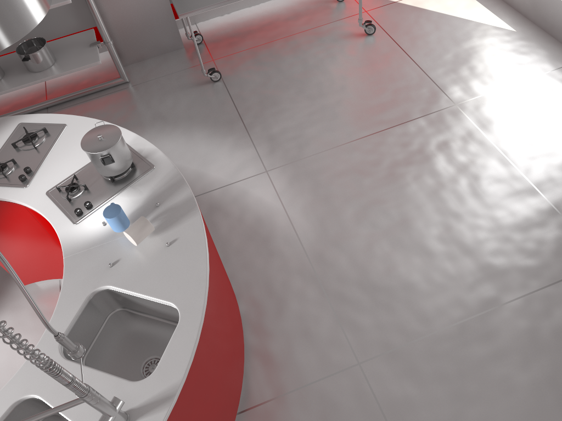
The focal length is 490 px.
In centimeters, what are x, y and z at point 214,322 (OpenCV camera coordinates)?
(-27, 45, 197)

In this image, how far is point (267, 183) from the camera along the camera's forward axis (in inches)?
133

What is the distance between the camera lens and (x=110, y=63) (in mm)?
4537

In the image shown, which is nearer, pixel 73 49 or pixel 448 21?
pixel 73 49

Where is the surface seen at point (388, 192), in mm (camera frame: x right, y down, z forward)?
(703, -117, 3187)

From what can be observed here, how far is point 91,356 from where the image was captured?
1974mm

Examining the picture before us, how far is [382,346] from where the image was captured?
8.40 ft

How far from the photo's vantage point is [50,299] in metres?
3.00

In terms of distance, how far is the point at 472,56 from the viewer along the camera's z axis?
394 centimetres

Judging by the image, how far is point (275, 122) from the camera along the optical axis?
3.75 meters

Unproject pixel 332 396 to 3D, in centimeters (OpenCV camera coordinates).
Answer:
(26, 93, 244)

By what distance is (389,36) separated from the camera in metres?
4.25

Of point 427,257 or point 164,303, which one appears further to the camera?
point 427,257

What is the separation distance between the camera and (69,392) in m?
1.70

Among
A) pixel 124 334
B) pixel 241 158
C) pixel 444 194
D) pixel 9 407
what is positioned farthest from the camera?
pixel 241 158

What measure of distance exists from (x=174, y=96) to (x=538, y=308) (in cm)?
311

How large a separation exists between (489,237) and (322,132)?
1.39m

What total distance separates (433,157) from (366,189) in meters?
0.54

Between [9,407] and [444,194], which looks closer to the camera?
[9,407]

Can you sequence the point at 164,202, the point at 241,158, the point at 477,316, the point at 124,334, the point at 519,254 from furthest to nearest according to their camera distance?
1. the point at 241,158
2. the point at 519,254
3. the point at 477,316
4. the point at 164,202
5. the point at 124,334

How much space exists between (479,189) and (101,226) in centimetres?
228

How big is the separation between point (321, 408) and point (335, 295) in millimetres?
630

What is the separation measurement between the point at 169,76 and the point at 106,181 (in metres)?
2.24
